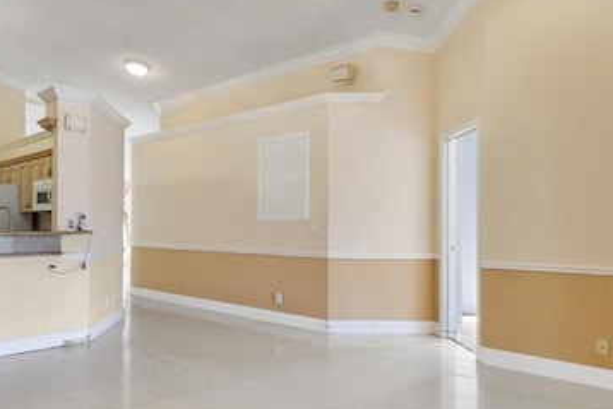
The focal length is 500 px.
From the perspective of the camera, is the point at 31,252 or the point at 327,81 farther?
the point at 327,81

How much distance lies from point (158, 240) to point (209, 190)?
1398 mm

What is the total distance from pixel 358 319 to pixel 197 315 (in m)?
2.15

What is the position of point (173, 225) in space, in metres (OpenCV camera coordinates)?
(-2.03, 0.32, 7.42)

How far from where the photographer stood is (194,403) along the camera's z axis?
324 cm

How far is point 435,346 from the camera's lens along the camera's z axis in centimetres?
520

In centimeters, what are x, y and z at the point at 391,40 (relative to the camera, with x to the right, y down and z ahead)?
(88, -180, 590)

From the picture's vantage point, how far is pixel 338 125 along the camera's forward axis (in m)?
5.83

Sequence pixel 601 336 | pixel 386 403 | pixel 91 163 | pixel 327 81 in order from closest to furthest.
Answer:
pixel 386 403, pixel 601 336, pixel 91 163, pixel 327 81

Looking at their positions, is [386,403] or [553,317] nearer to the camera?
[386,403]

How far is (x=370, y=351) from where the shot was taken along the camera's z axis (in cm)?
490

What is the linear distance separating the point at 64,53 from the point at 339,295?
5131mm

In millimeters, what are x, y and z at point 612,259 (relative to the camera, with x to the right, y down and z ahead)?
(2194, 420, 4069)

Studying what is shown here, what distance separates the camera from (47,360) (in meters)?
4.03

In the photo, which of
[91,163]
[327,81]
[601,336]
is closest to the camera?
[601,336]

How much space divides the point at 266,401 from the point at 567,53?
3.49m

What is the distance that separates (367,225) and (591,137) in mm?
2284

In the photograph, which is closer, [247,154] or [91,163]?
[91,163]

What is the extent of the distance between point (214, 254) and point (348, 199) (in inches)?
84.6

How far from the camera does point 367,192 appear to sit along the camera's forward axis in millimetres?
5811

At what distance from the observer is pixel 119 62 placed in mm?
7049

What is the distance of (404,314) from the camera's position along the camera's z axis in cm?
580

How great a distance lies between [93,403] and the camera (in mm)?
3110
